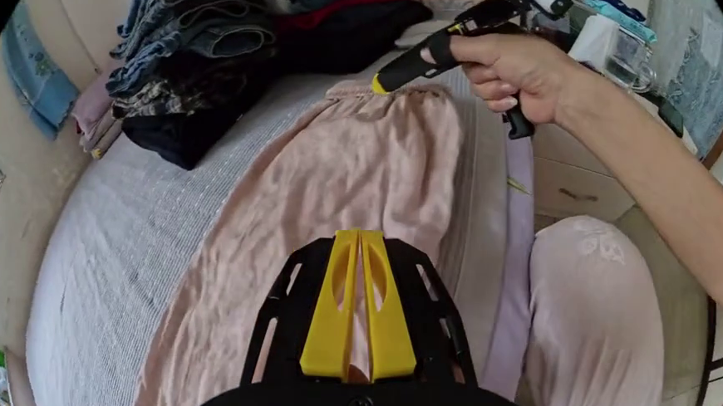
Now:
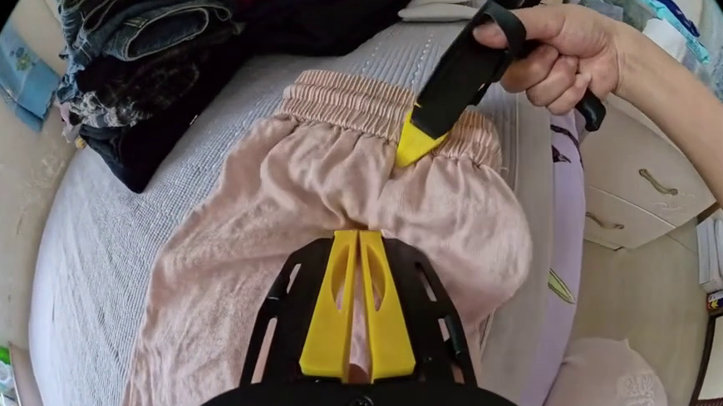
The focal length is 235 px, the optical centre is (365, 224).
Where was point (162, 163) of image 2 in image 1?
[214, 147]
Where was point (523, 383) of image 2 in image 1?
[508, 229]
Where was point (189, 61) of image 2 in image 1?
[241, 72]
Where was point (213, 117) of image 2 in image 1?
[259, 114]
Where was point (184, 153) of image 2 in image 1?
[238, 138]
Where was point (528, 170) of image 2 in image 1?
[484, 124]
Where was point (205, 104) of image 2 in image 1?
[248, 107]
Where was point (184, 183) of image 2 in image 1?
[244, 155]
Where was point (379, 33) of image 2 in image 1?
[381, 57]
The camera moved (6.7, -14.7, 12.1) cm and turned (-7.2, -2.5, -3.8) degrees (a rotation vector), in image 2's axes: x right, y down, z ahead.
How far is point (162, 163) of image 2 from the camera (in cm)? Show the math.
In image 1: (214, 147)
Lens distortion: too large to triangulate
Depth ≈ 34.2 cm
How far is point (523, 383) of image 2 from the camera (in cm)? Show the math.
In image 1: (508, 229)
Lens distortion: too large to triangulate
Depth ≈ 14.2 cm
